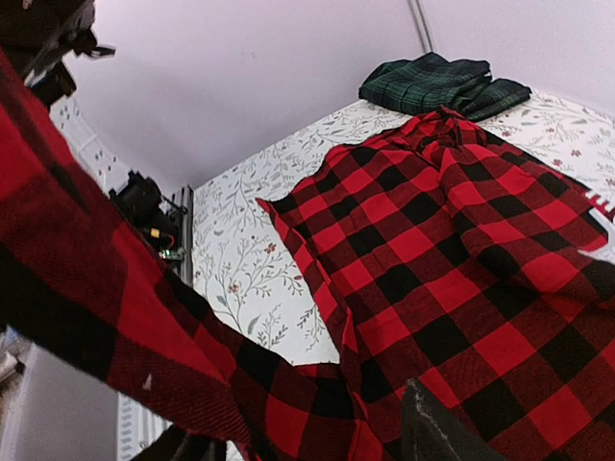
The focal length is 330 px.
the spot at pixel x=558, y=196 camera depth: 28.9 cm.
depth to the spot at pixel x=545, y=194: 30.1 cm.
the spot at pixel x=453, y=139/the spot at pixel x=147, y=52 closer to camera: The spot at pixel x=453, y=139.
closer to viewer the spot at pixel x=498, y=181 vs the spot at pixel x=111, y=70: The spot at pixel x=498, y=181.
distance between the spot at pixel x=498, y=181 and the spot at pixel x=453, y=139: 11.2 cm.
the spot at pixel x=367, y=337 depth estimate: 29.3 cm.
